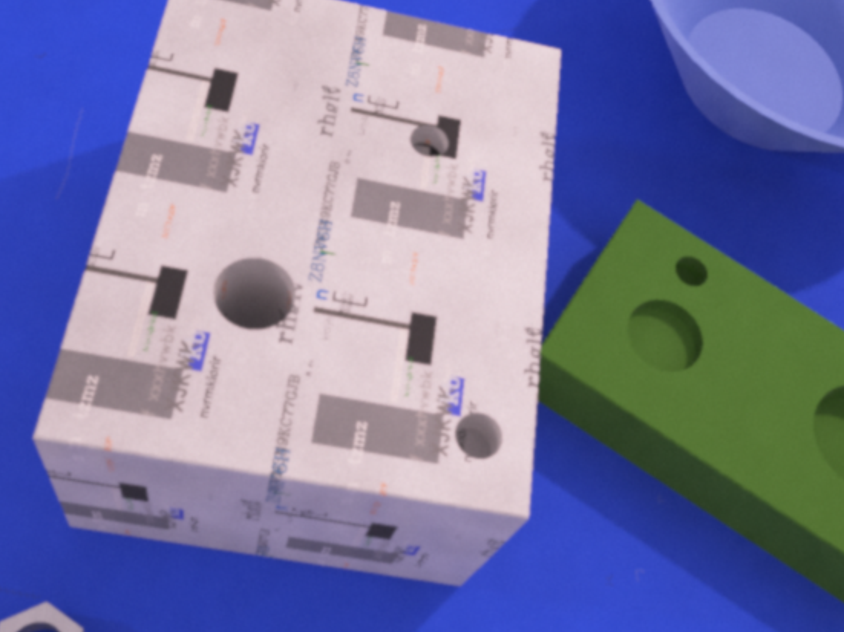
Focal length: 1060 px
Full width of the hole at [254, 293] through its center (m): 0.018
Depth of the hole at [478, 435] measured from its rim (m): 0.011
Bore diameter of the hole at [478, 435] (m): 0.011
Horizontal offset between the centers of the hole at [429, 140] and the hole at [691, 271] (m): 0.090
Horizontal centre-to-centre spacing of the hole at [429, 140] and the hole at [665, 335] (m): 0.083
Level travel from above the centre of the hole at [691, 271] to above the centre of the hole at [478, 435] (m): 0.107
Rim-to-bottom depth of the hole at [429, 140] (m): 0.008
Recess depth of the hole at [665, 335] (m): 0.006
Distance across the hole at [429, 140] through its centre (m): 0.010
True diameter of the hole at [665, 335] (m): 0.023
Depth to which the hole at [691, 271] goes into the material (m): 0.007
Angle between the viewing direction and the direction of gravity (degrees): 28
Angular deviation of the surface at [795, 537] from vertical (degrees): 0
